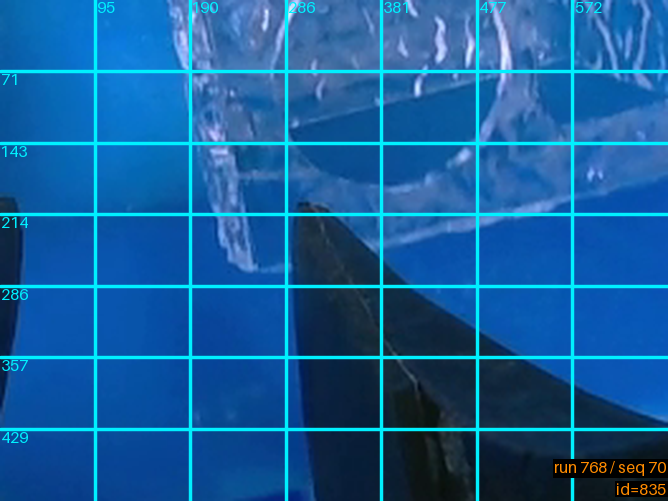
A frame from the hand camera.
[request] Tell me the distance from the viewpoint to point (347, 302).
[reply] About 4.2 in.
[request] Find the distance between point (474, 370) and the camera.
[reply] About 3.5 in.
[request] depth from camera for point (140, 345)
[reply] About 6.7 in.
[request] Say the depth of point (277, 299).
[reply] About 7.2 in.
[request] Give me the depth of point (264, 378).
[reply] About 6.2 in.
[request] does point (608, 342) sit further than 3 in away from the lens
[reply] Yes.
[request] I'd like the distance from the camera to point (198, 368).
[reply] About 6.3 in.
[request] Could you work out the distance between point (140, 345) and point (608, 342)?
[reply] About 2.9 in.
